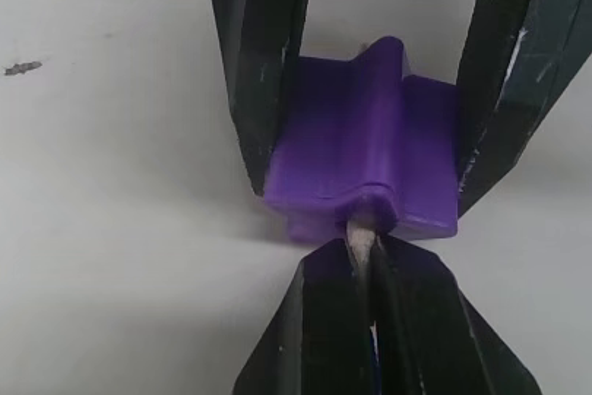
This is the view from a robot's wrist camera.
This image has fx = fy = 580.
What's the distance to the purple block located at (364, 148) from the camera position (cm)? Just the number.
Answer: 8.7
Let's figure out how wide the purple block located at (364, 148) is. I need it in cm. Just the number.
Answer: 2.8
